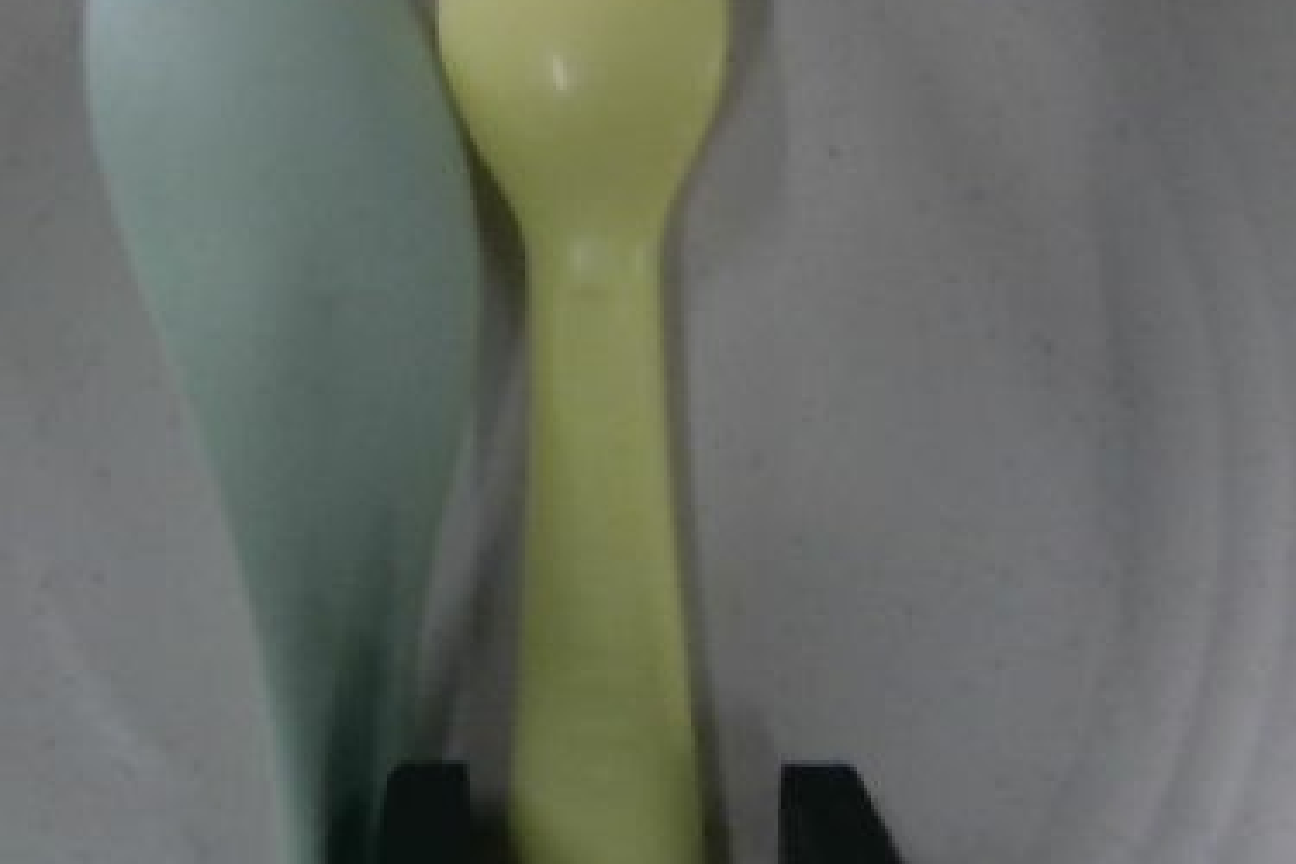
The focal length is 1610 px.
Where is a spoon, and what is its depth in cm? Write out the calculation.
Pixel: (271, 112)
Endpoints: (190, 407), (475, 336)
Span in the image = sqrt((475 - 190)^2 + (407 - 336)^2) = 294 px
Real span: about 2.8 cm
Depth = focal length * real span / span in the image = 1610 * 2.8 / 294 = 15.3 cm
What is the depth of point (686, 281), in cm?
16.0
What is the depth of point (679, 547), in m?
0.160
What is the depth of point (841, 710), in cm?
16.0
